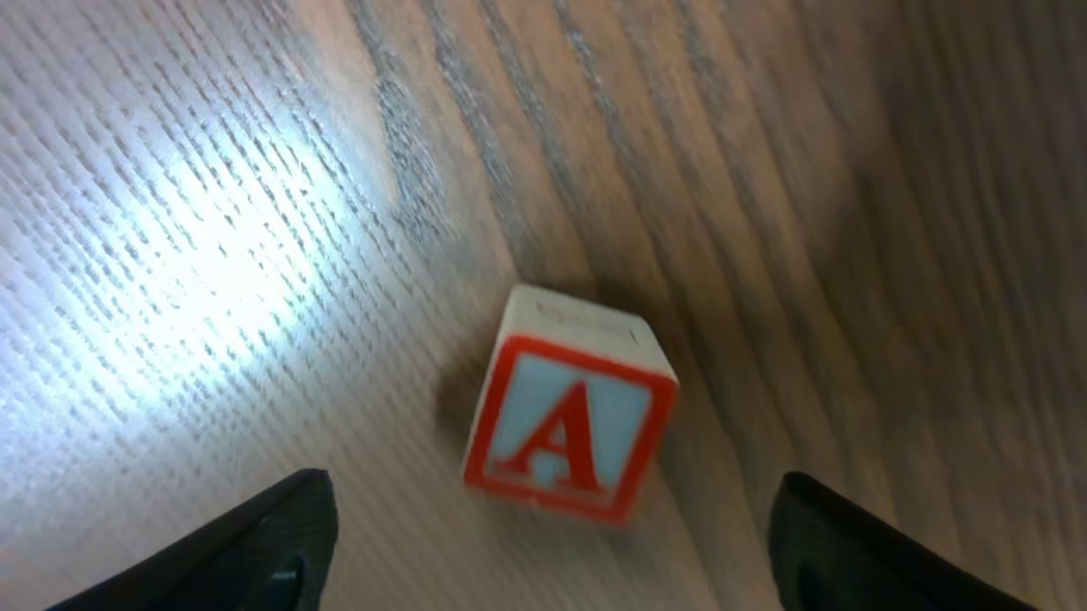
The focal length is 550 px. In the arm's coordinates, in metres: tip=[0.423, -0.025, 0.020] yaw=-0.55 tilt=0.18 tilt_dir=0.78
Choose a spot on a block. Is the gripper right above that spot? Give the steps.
Block: pixel (580, 387)
Where the gripper would land: (542, 501)
Gap right in the image ≈ 0.006 m
Gap up in the image ≈ 0.021 m
Image right, in the arm's axes = (cos(yaw), sin(yaw)) = (cos(-0.55), sin(-0.55)) = (0.853, -0.523)
Image up, in the arm's axes = (-sin(yaw), cos(yaw)) = (0.523, 0.853)
Move = gap right × image right + gap up × image up = 0.006 × (0.853, -0.523) + 0.021 × (0.523, 0.853) = (0.016, 0.015) m
New position = tip + move = (0.423, -0.025) + (0.016, 0.015) = (0.439, -0.010) m
Length of the move = √(0.016² + 0.015²) = 0.022 m
Lined up (within 0.02 m)? 0.022 ≥ 0.02, so no
